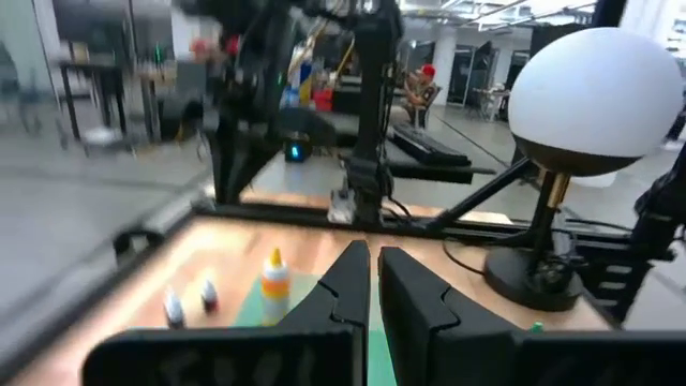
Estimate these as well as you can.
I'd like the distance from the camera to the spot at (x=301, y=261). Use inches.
24.0 inches
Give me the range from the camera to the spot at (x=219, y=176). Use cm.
35.7 centimeters
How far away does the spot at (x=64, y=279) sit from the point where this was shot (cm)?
179.3 centimeters
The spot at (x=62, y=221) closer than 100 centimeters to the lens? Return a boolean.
false
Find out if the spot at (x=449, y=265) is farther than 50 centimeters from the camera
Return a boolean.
true
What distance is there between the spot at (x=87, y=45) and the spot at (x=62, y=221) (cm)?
239.1 centimeters
